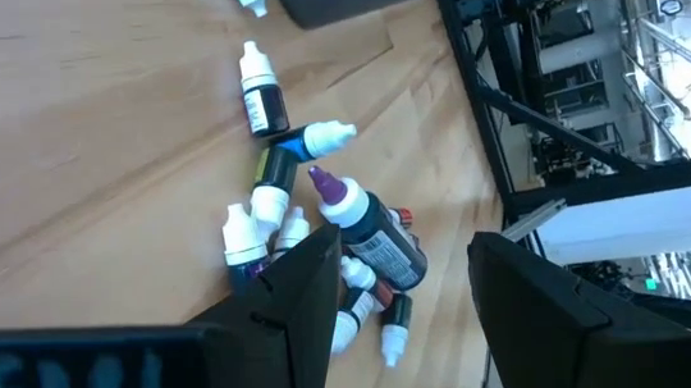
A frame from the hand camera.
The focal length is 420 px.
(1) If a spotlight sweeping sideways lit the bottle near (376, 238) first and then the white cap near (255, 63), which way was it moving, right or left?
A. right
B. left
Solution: B
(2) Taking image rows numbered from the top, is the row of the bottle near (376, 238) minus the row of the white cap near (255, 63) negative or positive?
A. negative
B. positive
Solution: B
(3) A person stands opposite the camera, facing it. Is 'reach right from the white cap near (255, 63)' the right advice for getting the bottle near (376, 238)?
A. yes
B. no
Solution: B
